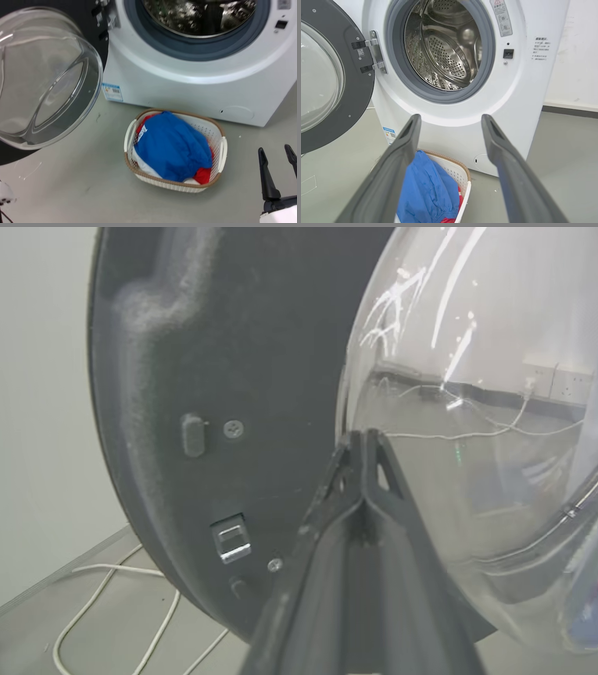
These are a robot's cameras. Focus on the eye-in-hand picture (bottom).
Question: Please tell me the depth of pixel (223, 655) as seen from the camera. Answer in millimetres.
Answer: 684 millimetres.

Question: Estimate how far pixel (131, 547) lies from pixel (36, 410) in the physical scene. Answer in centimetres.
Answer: 39 centimetres.

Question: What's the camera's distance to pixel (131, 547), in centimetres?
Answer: 94 centimetres.

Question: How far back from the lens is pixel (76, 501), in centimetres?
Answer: 81 centimetres.

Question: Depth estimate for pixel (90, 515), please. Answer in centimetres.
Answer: 85 centimetres.

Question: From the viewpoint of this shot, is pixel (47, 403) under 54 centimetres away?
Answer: No.

